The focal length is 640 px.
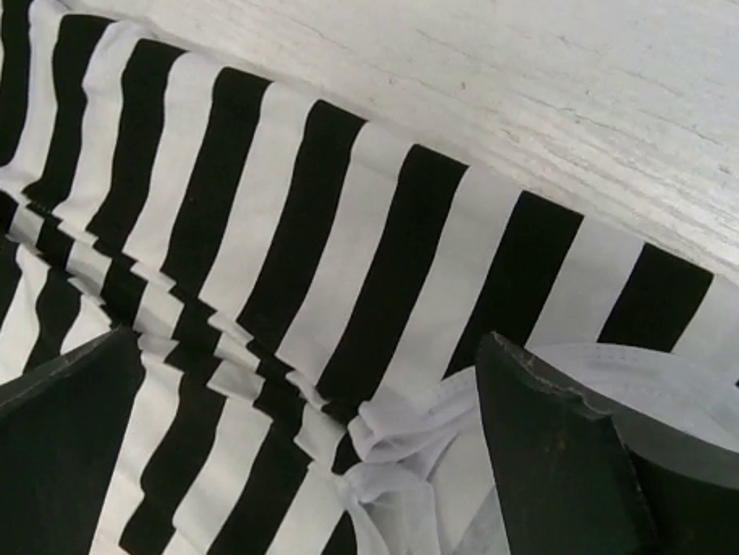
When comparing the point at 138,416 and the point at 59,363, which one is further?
the point at 138,416

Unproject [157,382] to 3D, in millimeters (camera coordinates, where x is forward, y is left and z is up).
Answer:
(258, 88, -44)

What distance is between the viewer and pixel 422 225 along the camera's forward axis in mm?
218

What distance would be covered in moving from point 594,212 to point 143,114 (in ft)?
0.566

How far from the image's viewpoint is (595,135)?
7.99 inches

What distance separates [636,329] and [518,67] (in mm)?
92

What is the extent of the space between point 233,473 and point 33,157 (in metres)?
0.162

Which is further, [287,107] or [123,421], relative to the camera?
[287,107]

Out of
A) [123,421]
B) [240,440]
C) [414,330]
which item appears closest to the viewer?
[123,421]

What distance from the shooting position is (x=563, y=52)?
20.4 centimetres

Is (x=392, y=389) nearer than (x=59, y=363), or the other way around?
(x=59, y=363)

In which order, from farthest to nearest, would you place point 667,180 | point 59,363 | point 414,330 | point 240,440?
1. point 240,440
2. point 414,330
3. point 667,180
4. point 59,363

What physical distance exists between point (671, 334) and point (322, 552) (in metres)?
0.147

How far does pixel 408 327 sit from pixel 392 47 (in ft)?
0.320

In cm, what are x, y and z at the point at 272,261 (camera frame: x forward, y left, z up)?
(23.6, 3.6, 0.6)

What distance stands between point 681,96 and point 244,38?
0.497 feet

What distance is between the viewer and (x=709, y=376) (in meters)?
0.197

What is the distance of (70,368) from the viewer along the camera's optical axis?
0.368 feet

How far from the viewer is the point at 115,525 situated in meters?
0.269

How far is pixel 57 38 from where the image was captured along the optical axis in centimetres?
25.9

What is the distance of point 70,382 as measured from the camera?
11.0 centimetres

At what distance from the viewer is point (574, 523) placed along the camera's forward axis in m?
0.094

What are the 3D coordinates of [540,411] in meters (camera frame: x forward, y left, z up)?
(0.108, -0.029, -0.022)
